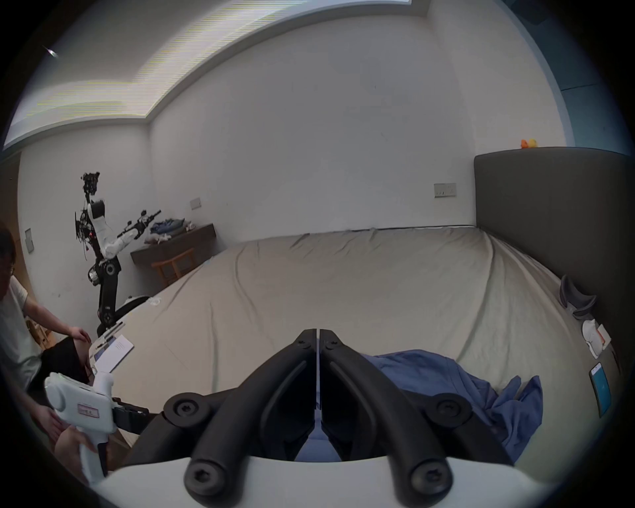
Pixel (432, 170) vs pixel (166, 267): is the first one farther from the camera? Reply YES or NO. NO
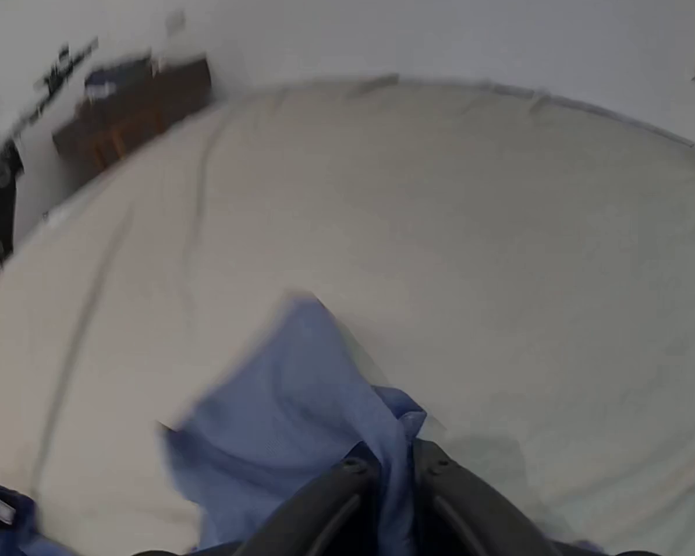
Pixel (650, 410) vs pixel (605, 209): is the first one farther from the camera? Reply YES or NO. NO
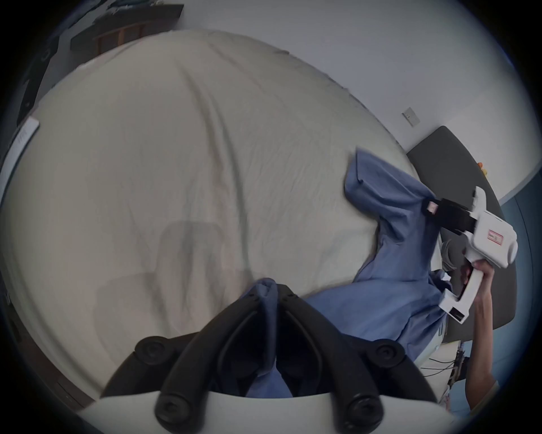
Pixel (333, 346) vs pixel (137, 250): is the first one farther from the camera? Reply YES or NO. NO
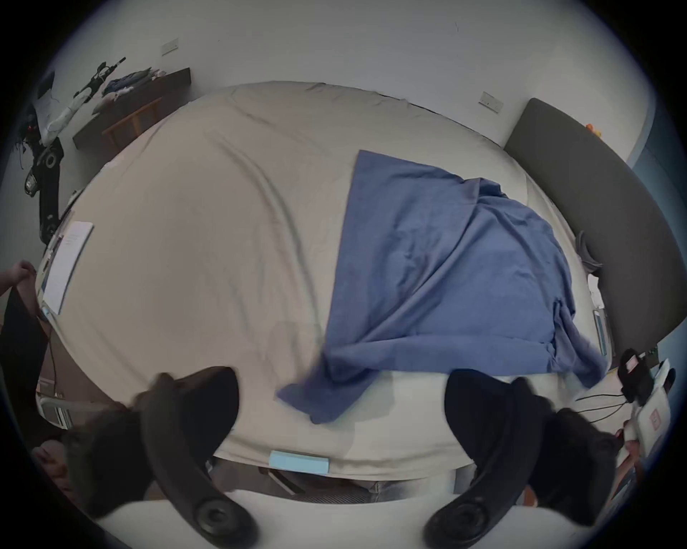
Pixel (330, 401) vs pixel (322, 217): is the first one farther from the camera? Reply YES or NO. NO
